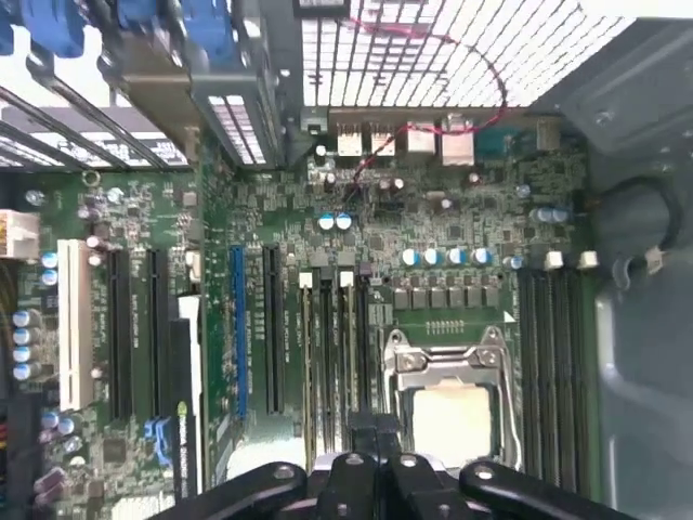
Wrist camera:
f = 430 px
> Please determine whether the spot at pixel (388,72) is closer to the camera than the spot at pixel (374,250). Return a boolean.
true
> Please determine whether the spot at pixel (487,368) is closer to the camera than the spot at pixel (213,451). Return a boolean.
false
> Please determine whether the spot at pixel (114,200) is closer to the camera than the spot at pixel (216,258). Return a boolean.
false
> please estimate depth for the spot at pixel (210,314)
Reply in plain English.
The camera's distance to the spot at pixel (210,314) comes out to 171 mm.
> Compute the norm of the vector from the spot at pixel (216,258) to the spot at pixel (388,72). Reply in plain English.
The estimated distance from the spot at pixel (388,72) to the spot at pixel (216,258) is 104 mm.
